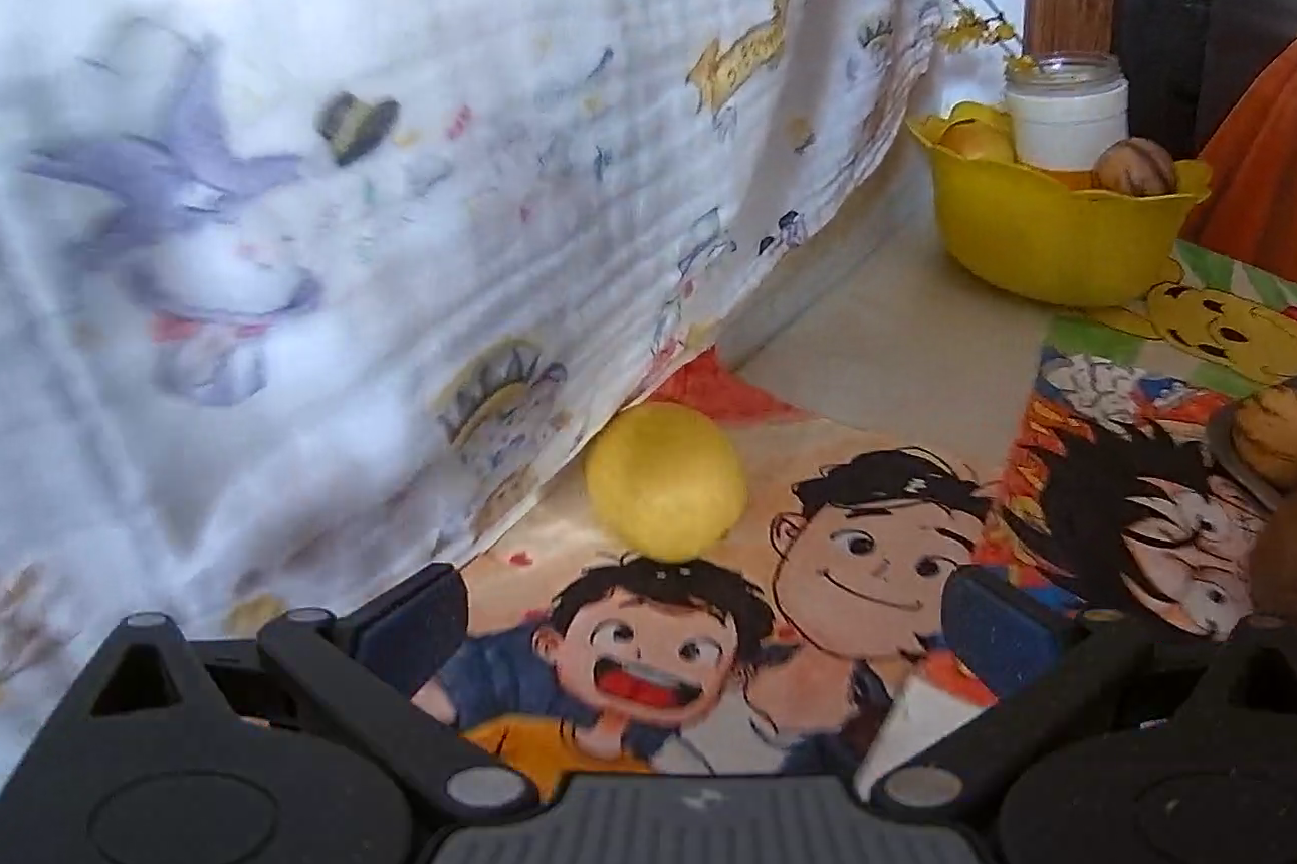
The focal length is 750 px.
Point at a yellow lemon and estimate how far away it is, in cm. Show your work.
Position in the image: (665, 478)
Edges: (611, 535), (719, 428)
Size in pixels = √((719 − 611)² + (535 − 428)²) = 152 px
Physical size ≈ 5.4 cm
Distance = focal length × physical size ÷ size in pixels = 750 × 5.4 ÷ 152 = 26.6 cm
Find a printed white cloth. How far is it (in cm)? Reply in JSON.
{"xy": [296, 145], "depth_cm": 11.8}
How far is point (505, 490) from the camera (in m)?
0.21
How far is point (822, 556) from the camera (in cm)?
27.9
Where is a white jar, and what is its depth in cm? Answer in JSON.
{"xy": [1066, 109], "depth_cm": 39.0}
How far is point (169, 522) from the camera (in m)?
0.12
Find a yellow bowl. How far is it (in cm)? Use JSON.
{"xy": [1060, 229], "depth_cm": 39.9}
